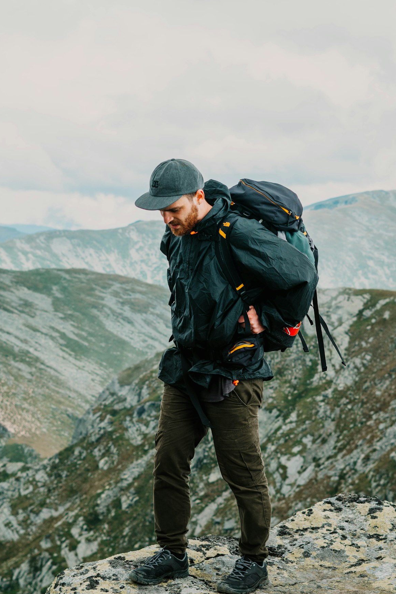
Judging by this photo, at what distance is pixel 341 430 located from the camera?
35402 millimetres

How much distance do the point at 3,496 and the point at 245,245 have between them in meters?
61.9

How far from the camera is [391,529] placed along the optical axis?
8906 mm

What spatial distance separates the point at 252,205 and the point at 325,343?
130ft

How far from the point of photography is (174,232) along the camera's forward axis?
21.2 ft

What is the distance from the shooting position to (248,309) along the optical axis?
21.2 feet

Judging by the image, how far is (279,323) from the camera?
6.55 m

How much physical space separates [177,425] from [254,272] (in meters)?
2.27

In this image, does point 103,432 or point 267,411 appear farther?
point 103,432

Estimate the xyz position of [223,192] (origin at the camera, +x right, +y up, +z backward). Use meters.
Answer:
(0.33, 1.34, -6.55)

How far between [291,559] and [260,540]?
1.84m

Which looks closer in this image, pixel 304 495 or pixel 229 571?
pixel 229 571

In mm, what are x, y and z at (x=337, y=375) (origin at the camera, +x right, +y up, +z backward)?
(11036, -6125, -40895)

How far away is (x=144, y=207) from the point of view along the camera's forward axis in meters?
6.28

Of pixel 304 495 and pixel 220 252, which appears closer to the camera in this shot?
pixel 220 252

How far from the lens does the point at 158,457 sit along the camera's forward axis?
6.97 meters

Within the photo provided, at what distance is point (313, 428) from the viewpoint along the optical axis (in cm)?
3726

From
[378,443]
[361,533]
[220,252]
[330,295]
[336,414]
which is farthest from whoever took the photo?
[330,295]

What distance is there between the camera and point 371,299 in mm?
47744

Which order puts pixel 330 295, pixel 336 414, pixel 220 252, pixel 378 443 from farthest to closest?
pixel 330 295 → pixel 336 414 → pixel 378 443 → pixel 220 252

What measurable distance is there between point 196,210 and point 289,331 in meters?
1.95

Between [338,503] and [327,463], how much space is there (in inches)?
980

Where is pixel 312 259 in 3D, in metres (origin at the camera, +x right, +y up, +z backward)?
(1.46, 0.48, -6.53)
